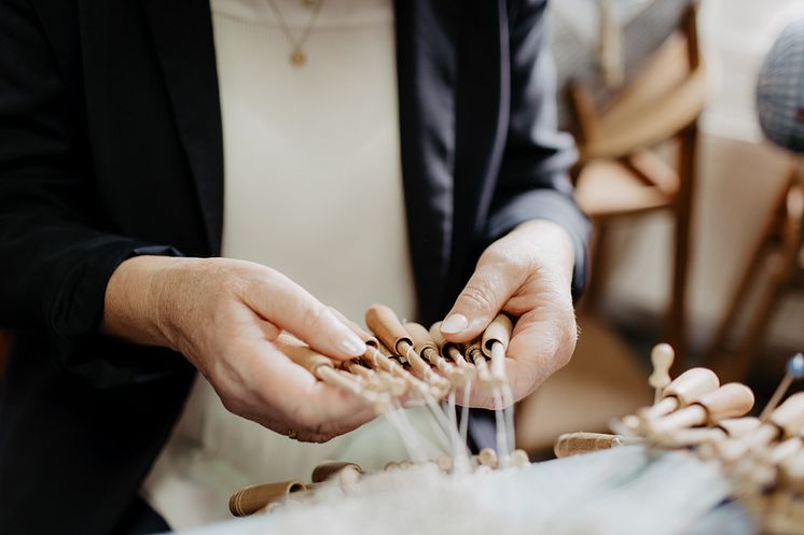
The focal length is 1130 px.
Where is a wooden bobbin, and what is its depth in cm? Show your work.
Location: (329, 371)
Edges: (277, 339), (388, 408)
Size in pixels = √((388 − 277)² + (408 − 339)²) = 131 px
Real size ≈ 8.3 cm
Depth = focal length × real size ÷ size in pixels = 1130 × 8.3 ÷ 131 = 71.6 cm
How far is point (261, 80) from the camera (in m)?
0.905
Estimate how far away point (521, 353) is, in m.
0.765
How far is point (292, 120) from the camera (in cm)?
91.6
